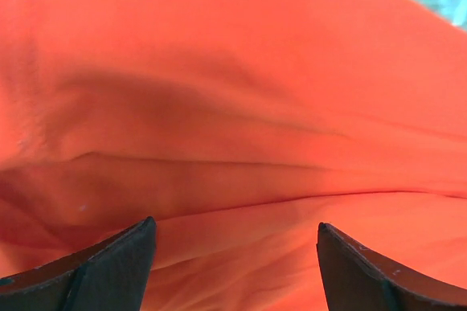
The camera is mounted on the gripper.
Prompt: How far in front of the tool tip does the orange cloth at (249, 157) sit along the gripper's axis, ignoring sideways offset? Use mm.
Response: about 40 millimetres

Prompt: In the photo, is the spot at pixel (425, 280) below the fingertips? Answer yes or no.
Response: yes

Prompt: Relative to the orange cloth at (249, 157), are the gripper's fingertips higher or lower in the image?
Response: lower

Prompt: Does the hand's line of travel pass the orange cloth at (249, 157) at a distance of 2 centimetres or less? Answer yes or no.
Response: yes

